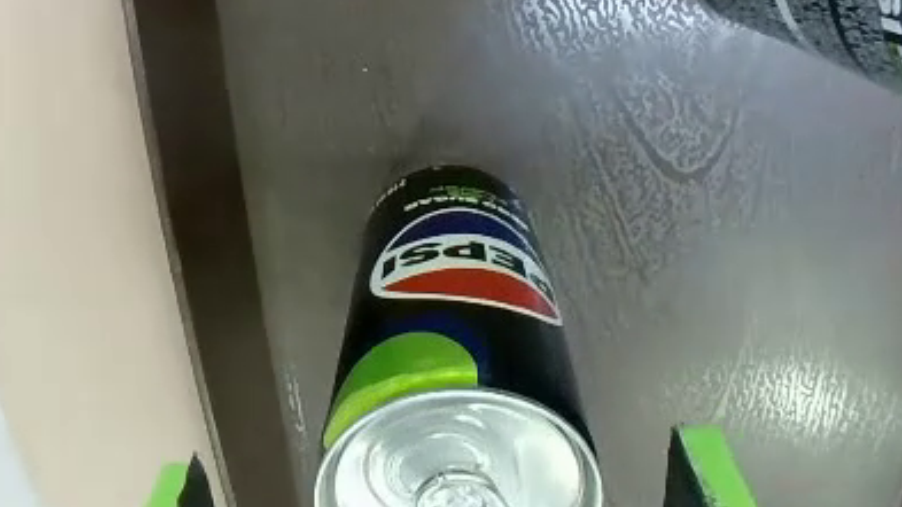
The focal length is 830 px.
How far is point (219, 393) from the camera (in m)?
0.250
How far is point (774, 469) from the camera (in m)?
0.289
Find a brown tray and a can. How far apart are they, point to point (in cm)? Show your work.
Brown tray: at (845, 205), depth ≈ 24.9 cm
Can: at (457, 480), depth ≈ 14.2 cm
Offset in the image plane ≈ 14.4 cm
Depth offset = 24.9 − 14.2 = 10.7 cm
Straight-line distance = √(offset in the image plane² + depth offset²) = √(14.4² + 10.7²) = 17.9 cm
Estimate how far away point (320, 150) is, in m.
0.242
